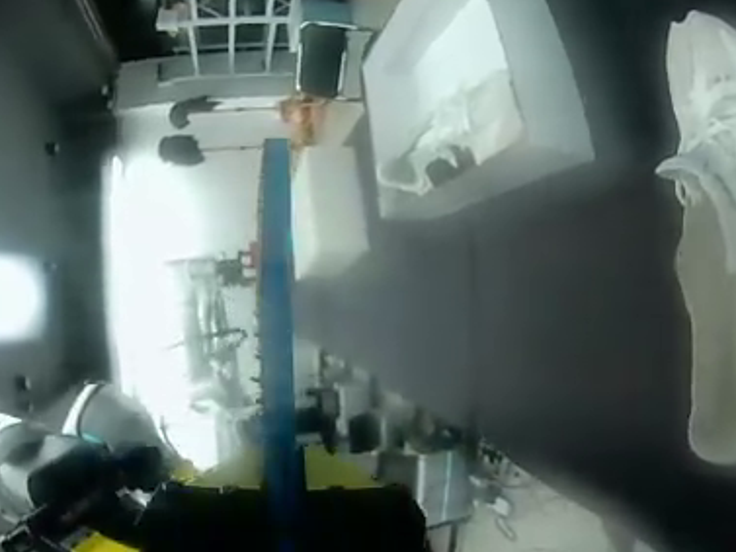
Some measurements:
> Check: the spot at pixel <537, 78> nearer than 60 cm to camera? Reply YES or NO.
YES
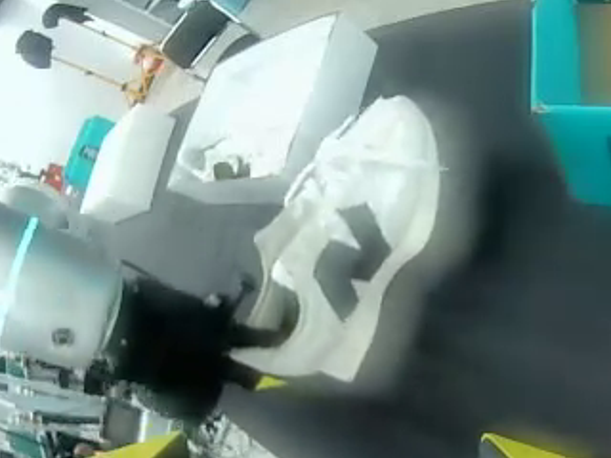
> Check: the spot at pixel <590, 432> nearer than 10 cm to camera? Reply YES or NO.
NO
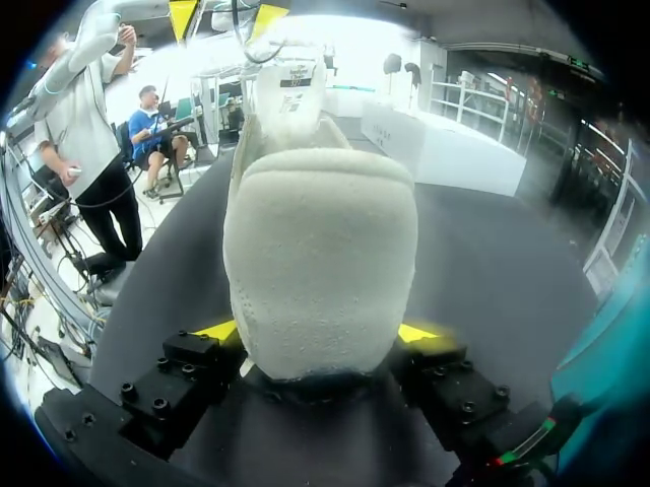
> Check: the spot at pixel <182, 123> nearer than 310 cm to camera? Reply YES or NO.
YES
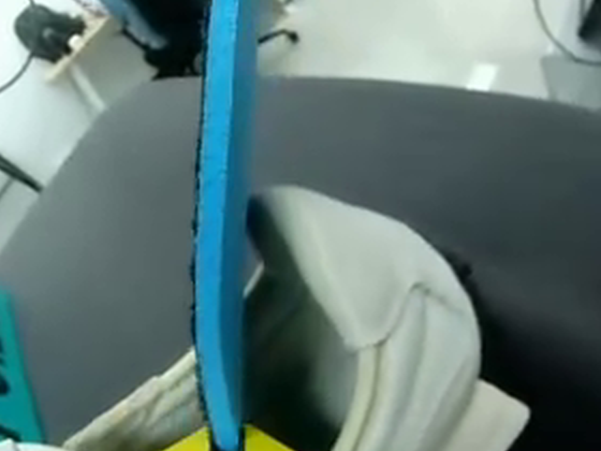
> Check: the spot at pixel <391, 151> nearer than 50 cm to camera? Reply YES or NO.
YES
